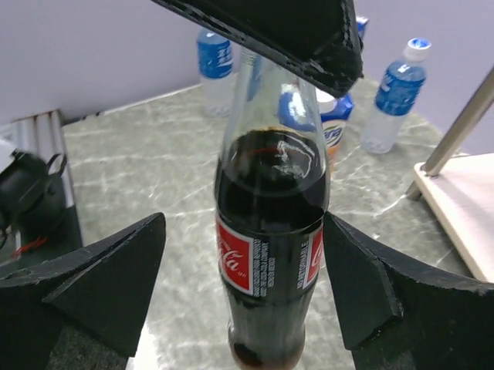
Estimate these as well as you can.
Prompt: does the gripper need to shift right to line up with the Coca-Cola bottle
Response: yes

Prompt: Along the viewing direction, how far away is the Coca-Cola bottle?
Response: 13.0 cm

